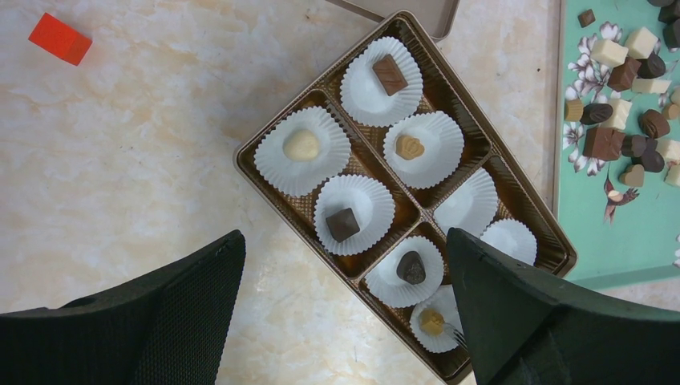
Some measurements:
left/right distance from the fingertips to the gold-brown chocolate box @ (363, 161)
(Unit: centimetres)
right: 1.7

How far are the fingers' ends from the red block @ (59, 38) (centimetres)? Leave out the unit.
28.6

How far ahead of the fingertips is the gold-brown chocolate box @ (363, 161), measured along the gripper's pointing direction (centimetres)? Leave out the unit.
15.9

